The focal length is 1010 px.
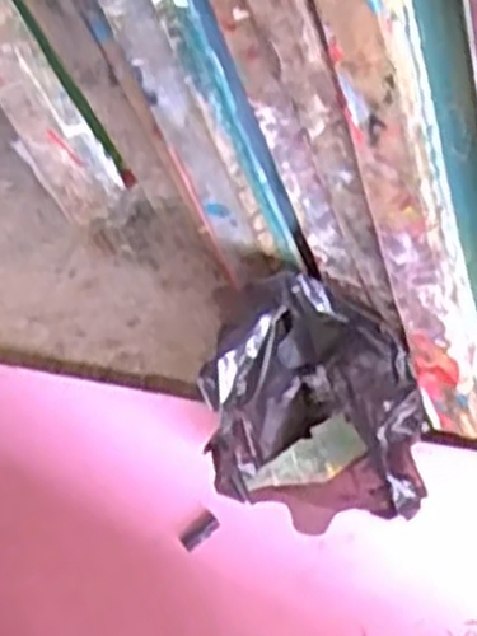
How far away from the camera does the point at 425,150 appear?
575 mm

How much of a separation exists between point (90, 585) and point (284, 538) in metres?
0.125

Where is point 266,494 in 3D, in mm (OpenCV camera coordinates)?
(18, 109, 650)

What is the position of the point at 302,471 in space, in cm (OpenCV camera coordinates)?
(4.2, 9.8, 67.0)

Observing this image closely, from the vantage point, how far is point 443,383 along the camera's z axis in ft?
2.275

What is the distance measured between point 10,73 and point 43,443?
10.28 inches

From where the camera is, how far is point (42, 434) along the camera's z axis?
715 mm

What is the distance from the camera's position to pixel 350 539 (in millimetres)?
669

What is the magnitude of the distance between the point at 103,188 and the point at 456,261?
29.0cm

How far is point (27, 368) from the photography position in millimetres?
754

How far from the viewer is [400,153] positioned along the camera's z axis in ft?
1.860

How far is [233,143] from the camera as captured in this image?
0.635 meters

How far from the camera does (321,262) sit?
712 millimetres

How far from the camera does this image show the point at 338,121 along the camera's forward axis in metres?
0.591

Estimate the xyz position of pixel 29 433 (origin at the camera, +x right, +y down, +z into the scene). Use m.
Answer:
(-0.143, 0.078, 0.716)
